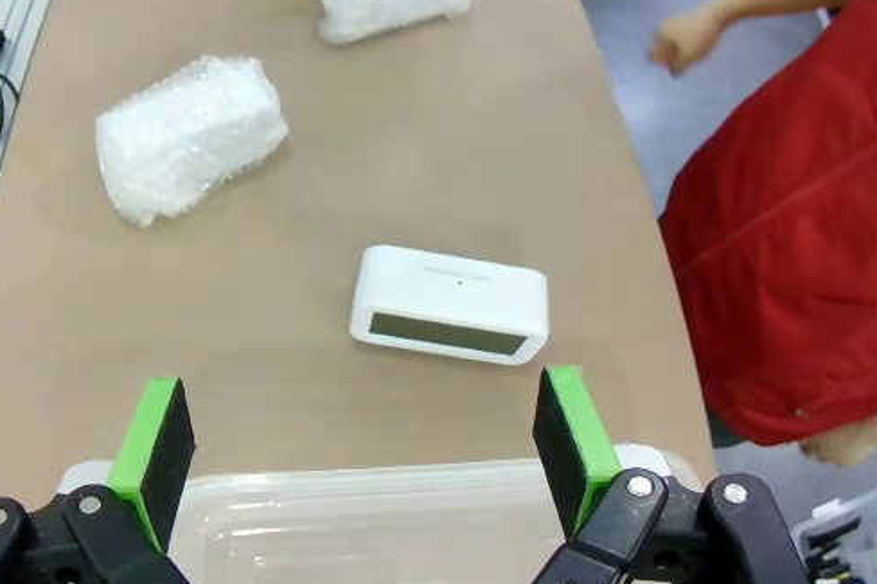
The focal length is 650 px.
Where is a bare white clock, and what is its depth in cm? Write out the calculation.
Pixel: (451, 304)
Edge pixels: (356, 291), (549, 322)
Size in the image = √((549 - 356)² + (322 - 291)²) = 195 px
True size ≈ 13.4 cm
Distance = focal length × true size / size in the image = 650 × 13.4 / 195 = 44.7 cm
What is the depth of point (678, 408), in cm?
46.6
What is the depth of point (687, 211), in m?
0.686
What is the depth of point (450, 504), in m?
0.400
